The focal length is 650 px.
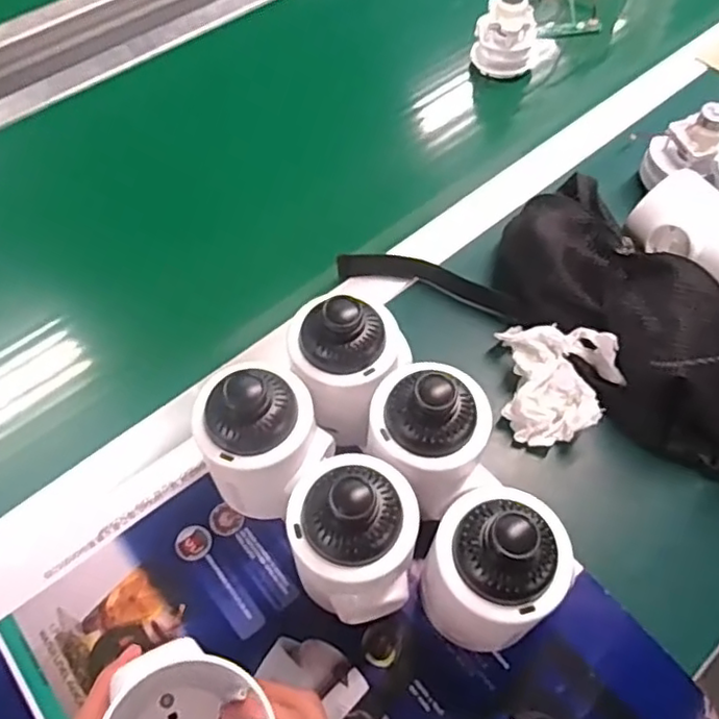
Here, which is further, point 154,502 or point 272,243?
point 272,243

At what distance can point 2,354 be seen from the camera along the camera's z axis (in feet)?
2.187

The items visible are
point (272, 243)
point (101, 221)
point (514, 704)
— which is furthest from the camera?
point (272, 243)

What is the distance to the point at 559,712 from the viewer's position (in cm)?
39.9

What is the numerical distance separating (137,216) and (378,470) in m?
0.472

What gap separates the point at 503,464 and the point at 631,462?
0.096m

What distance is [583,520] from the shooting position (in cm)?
47.7

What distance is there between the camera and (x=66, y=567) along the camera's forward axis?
17.59 inches

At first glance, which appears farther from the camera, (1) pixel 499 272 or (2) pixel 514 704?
(1) pixel 499 272

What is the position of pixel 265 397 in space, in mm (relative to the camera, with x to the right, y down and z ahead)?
(-56, 23, 386)

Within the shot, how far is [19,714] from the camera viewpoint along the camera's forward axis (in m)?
0.400

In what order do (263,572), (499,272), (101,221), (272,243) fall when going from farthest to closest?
1. (272,243)
2. (101,221)
3. (499,272)
4. (263,572)

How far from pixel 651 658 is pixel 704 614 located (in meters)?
0.057

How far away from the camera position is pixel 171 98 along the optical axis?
2.295 feet

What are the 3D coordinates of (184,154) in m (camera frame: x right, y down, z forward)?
(-0.195, -0.228, 0.728)

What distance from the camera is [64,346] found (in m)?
0.703

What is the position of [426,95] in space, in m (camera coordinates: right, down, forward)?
(0.089, -0.348, 0.860)

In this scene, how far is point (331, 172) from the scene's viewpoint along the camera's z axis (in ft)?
2.708

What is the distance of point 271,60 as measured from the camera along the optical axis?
2.497 feet

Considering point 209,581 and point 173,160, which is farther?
point 173,160

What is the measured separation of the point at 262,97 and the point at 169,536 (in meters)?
0.528

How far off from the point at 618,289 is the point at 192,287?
1.599ft

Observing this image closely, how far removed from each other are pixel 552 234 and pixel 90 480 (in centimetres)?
39.9
